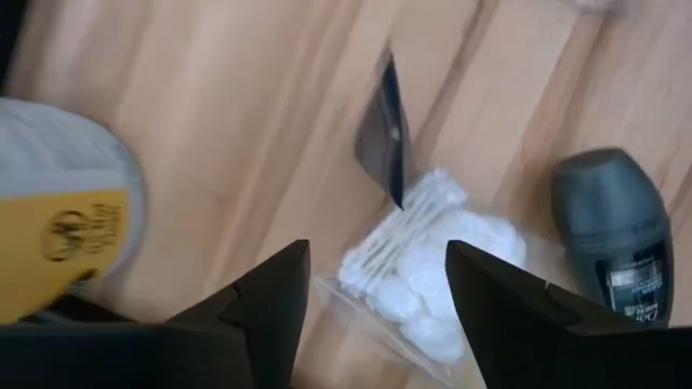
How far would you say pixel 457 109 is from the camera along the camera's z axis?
7.83 inches

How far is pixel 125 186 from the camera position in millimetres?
194

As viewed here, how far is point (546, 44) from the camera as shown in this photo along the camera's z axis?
7.62 inches

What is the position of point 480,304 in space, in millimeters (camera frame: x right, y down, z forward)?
(32, 26, 85)

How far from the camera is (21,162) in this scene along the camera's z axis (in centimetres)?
13.9

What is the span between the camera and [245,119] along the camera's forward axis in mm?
205

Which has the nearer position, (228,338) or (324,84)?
(228,338)

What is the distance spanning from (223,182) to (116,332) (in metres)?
0.183

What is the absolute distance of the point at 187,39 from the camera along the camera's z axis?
20.2 cm

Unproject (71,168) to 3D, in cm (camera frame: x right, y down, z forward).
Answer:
(-12.9, -1.4, 16.2)

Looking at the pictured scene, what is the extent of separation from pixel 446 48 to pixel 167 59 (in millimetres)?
162

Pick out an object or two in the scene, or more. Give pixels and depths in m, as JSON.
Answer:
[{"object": "dark grey oval tube", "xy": [611, 232], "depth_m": 0.163}]

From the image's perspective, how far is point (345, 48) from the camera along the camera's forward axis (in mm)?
199

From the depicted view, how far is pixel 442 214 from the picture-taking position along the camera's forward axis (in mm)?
183

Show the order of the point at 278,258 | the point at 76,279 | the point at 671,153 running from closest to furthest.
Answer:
the point at 278,258 < the point at 76,279 < the point at 671,153

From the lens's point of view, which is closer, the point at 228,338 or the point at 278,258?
the point at 228,338

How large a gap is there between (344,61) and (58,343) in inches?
7.52

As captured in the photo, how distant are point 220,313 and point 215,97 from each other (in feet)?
0.564
